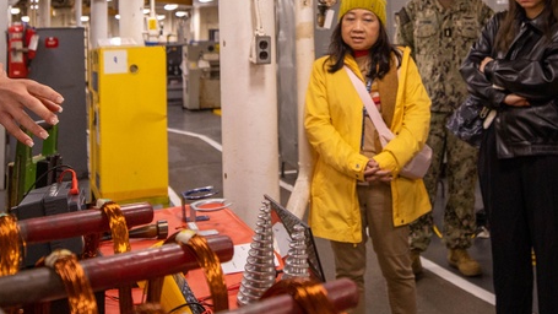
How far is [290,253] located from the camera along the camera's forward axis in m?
1.65

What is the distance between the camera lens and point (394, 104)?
274cm

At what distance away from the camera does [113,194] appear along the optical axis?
237 inches

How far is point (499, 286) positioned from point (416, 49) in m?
1.79

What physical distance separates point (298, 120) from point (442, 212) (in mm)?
1721

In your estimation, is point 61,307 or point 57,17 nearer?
point 61,307

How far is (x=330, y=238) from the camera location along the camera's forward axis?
2680 millimetres

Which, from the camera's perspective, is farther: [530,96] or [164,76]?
[164,76]

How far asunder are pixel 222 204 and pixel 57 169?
3.81 ft

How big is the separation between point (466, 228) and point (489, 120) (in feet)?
4.89

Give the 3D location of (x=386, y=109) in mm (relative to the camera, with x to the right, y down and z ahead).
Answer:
(465, -202, 2734)

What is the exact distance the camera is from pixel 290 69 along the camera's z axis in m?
6.53

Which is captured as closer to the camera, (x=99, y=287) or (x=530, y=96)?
(x=99, y=287)

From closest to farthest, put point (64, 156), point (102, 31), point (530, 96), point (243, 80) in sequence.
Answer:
point (530, 96) < point (243, 80) < point (64, 156) < point (102, 31)

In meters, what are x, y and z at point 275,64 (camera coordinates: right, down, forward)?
(-0.01, -0.54, 3.81)

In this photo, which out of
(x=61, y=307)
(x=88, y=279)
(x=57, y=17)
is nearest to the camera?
(x=88, y=279)

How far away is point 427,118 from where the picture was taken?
8.91 feet

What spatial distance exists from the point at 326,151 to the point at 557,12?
3.72 feet

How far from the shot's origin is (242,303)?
165 cm

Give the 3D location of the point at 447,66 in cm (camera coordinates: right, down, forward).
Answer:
(107, -57, 396)

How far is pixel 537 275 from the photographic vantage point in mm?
2628

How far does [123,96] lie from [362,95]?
3.69 meters

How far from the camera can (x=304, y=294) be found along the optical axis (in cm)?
73
